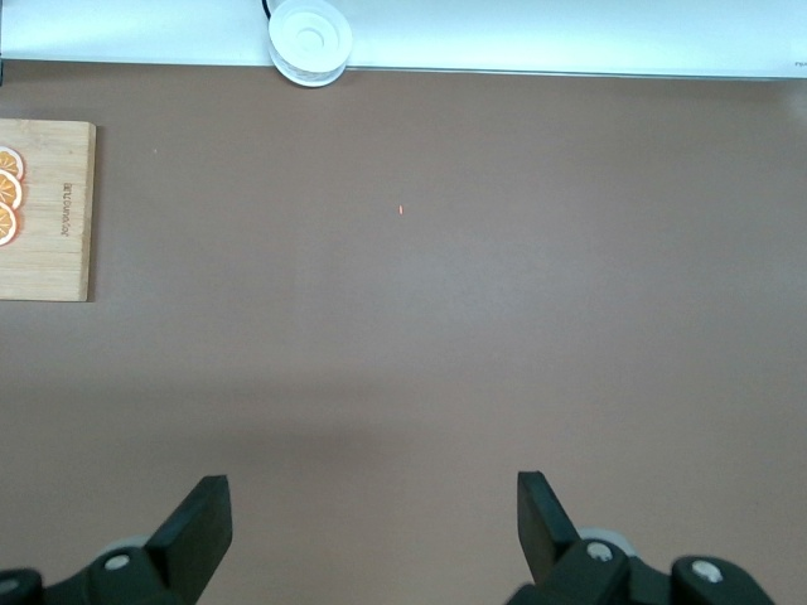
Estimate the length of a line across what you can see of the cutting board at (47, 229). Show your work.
Real size ≈ 23.3 cm
Endpoints: (47, 121), (47, 299)
Size in pixels = 299 − 121 = 178 px
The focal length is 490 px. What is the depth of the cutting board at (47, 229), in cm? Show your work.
Distance from the camera = focal length × real size ÷ size in pixels = 490 × 23.3 ÷ 178 = 64.1 cm
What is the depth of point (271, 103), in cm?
65.5
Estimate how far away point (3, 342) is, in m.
0.642
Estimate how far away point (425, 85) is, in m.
0.659
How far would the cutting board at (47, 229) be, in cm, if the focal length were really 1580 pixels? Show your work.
Distance from the camera = focal length × real size ÷ size in pixels = 1580 × 23.3 ÷ 178 = 206.8 cm
